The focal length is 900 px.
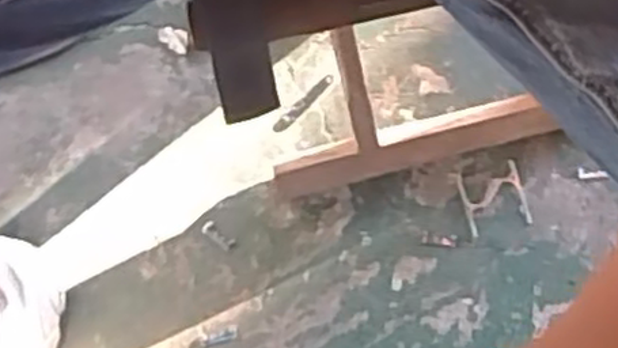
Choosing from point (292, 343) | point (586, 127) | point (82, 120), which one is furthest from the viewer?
point (82, 120)

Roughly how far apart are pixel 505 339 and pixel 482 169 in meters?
0.133

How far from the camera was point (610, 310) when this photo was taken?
194 millimetres

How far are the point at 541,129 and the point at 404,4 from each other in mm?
271

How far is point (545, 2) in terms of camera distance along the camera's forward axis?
33.9 centimetres

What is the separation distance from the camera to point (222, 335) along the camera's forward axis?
0.687 metres

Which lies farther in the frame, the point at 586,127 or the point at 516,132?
the point at 516,132

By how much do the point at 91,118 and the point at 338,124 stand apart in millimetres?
197

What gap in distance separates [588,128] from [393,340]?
36.4 centimetres

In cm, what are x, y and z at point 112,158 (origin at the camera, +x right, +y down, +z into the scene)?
(-15.2, -1.3, 73.9)

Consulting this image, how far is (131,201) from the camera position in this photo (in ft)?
2.394

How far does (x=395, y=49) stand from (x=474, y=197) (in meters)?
0.141

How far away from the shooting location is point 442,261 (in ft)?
2.250

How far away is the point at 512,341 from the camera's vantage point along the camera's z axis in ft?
2.182

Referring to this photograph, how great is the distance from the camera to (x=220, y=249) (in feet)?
2.307

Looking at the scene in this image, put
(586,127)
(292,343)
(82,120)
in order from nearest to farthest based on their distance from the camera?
(586,127), (292,343), (82,120)

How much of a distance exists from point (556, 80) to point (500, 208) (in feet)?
1.182

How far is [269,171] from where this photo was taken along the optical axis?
726 millimetres

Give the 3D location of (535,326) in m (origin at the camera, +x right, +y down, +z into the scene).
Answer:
(0.170, 0.116, 0.671)

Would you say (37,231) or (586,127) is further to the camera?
(37,231)

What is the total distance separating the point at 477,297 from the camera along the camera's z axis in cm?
67.6

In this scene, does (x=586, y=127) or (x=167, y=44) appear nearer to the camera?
(x=586, y=127)

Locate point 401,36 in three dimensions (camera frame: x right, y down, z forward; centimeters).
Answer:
(7.6, -11.4, 74.2)
